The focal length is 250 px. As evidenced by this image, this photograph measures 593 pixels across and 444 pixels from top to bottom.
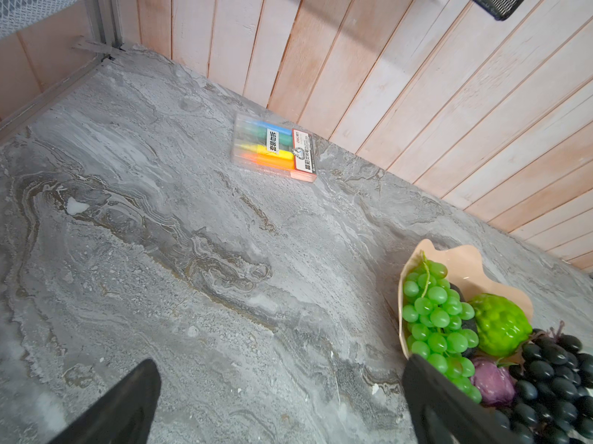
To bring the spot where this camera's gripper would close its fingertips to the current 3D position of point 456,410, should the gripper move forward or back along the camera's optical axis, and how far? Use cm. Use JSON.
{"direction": "back", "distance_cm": 2.5}

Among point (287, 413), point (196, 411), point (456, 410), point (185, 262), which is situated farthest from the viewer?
point (185, 262)

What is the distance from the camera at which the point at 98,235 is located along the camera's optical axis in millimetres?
249

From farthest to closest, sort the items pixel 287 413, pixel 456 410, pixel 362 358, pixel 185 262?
pixel 362 358
pixel 185 262
pixel 287 413
pixel 456 410

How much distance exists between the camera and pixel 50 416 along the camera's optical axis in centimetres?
17.6

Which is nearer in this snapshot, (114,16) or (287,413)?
(287,413)

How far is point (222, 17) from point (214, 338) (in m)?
0.430

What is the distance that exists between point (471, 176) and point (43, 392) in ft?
2.200

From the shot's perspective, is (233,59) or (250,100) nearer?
(233,59)

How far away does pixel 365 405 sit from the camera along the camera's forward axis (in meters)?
0.276

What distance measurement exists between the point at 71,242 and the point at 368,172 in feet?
1.473

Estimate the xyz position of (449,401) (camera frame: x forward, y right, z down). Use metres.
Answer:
(0.072, 0.043, 0.047)

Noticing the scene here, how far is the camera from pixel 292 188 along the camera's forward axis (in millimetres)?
390

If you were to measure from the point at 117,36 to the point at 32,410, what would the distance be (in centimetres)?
49.4

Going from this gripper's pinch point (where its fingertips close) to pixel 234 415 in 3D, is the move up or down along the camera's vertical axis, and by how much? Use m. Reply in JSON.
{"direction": "down", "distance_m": 0.115}

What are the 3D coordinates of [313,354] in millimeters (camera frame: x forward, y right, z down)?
(279, 18, 140)

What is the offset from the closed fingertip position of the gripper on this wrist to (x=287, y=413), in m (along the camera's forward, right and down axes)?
(0.148, -0.003, 0.125)

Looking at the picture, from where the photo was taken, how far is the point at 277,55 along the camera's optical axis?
0.411 metres

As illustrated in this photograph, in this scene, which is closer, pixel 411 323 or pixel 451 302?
pixel 451 302

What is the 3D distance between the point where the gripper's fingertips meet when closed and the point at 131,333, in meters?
0.200

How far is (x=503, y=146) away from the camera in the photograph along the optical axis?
46.5 cm

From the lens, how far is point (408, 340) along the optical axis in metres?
0.296

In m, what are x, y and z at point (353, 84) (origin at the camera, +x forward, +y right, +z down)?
(0.430, 0.095, -0.216)

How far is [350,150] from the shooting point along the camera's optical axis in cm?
51.0

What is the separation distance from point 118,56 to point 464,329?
23.29 inches

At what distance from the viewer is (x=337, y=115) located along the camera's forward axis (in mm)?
467

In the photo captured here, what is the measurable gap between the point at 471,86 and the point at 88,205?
55.0 centimetres
